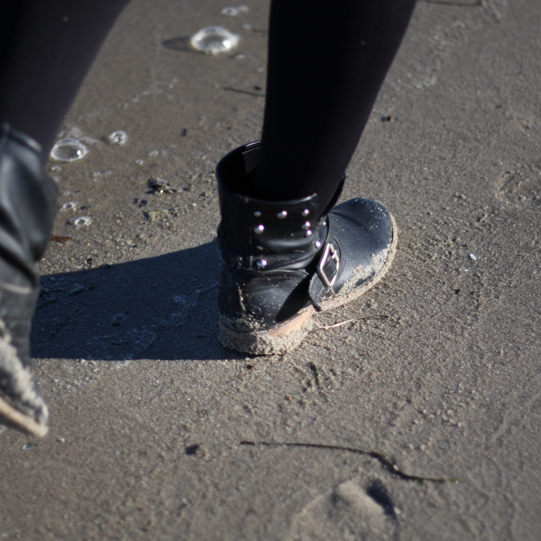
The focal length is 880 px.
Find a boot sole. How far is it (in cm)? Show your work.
Pixel: (298, 320)
Opposite edges: (234, 349), (396, 252)
Size in the image = √((396 − 234)² + (349 − 252)²) = 189 px
True size ≈ 22.0 cm
Distance = focal length × true size / size in the image = 880 × 22.0 / 189 = 102.4 cm
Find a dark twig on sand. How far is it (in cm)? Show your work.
Pixel: (355, 451)
Opposite edges: (240, 441), (458, 482)
Size in the image = √((458 − 240)² + (482 − 441)²) = 222 px
True size ≈ 22.3 cm
Distance = focal length × true size / size in the image = 880 × 22.3 / 222 = 88.4 cm
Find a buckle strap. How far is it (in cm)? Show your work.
Pixel: (324, 274)
Opposite edges: (315, 308), (333, 244)
Size in the image = √((333 − 315)² + (308 − 244)²) = 66 px
True size ≈ 7.8 cm
Distance = focal length × true size / size in the image = 880 × 7.8 / 66 = 104.0 cm
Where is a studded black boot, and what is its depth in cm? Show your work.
Pixel: (290, 259)
Opposite edges: (218, 294), (387, 210)
Size in the image = √((387 − 218)² + (294 − 210)²) = 189 px
True size ≈ 21.6 cm
Distance = focal length × true size / size in the image = 880 × 21.6 / 189 = 100.6 cm
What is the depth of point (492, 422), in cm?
92.0
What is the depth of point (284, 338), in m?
1.023
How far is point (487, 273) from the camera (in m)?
1.119
